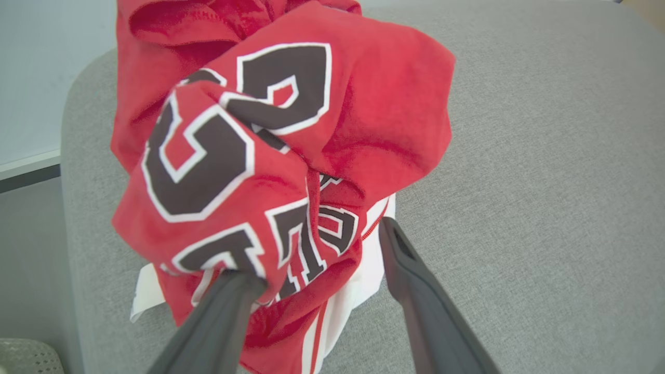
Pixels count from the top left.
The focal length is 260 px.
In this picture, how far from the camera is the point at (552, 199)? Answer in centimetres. 18.8 cm or so.
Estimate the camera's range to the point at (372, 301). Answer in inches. About 6.2 in.
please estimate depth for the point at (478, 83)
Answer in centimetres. Roughly 22.4 cm from the viewpoint.
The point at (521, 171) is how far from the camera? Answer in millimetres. That's 194 mm.
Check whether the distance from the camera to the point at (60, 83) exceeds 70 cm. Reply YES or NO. NO
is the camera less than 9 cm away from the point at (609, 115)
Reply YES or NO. NO
